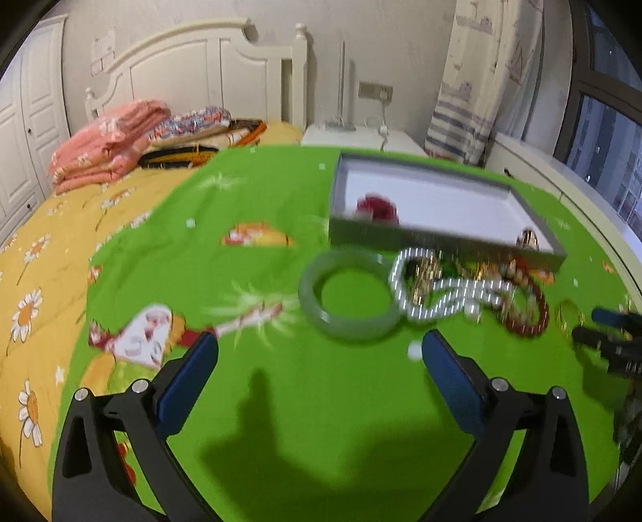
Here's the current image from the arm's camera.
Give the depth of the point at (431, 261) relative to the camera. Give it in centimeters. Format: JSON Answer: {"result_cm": 19.6}
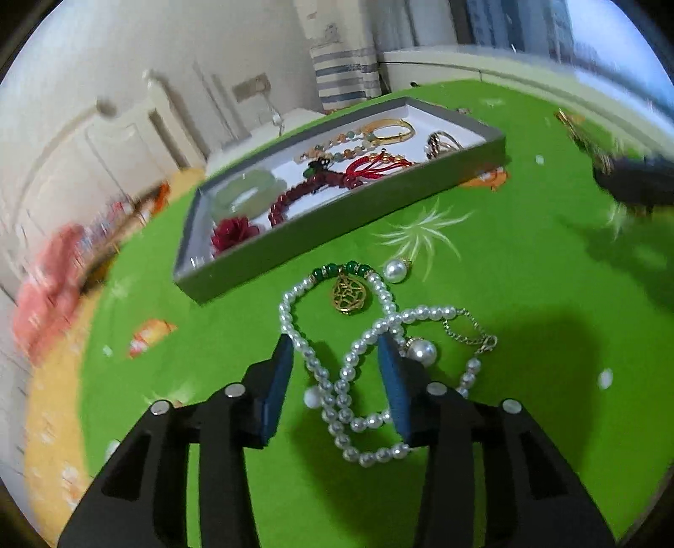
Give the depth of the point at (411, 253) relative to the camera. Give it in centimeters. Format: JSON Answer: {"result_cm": 15.9}
